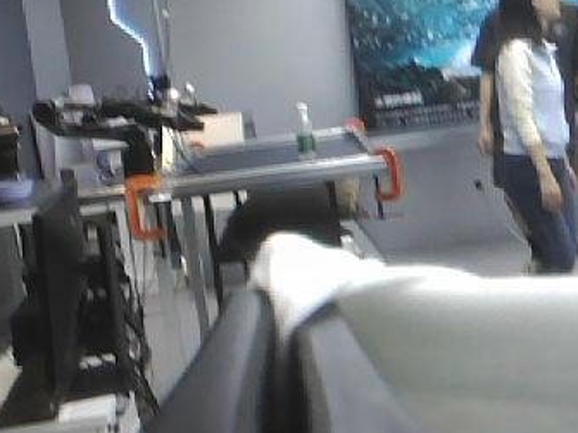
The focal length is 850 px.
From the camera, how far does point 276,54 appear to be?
4.94 m

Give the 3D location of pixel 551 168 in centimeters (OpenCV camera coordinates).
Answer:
(103.2, -19.3, 338.1)

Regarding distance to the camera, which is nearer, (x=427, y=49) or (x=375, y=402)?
(x=375, y=402)

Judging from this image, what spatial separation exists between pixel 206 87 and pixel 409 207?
54.84 inches

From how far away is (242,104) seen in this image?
498.1 cm

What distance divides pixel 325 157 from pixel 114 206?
2.081 ft

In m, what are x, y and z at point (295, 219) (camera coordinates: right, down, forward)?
(0.022, 0.010, 2.764)

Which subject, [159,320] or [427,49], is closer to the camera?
[159,320]

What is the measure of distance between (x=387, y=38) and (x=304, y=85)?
1.805ft

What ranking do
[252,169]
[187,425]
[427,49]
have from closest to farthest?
[187,425] → [252,169] → [427,49]

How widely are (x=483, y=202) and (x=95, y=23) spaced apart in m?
2.52

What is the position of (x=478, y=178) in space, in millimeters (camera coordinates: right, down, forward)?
(1095, -222, 4947)

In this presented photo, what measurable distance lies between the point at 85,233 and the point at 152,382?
39.10 inches

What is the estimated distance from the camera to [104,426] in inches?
81.66

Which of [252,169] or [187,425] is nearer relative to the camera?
[187,425]

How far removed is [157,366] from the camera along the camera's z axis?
3.14 meters

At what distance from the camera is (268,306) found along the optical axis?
0.362 ft

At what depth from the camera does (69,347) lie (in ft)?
6.89

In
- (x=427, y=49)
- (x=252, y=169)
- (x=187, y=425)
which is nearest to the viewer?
(x=187, y=425)

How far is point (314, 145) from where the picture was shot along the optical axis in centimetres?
280.8

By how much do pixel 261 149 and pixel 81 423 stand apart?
116.9cm

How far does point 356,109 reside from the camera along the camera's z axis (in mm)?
4931

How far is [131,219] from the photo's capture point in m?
2.38
